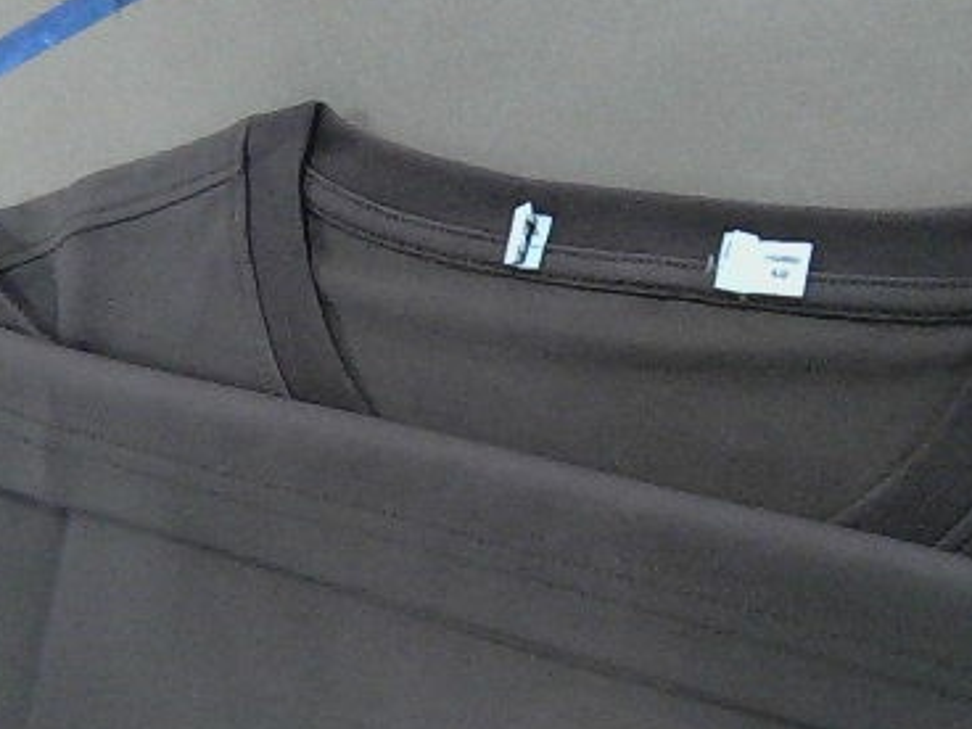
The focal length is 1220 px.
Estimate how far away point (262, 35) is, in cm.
30.9
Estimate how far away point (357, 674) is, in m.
0.299
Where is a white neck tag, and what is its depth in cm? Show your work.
Position in the image: (756, 265)
Edge pixels: (716, 257), (807, 275)
Size in pixels = √((807 − 716)² + (275 − 257)²) = 93 px
Actual size ≈ 2.0 cm
Distance = focal length × actual size ÷ size in pixels = 1220 × 2.0 ÷ 93 = 26.2 cm
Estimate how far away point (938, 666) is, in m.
0.252
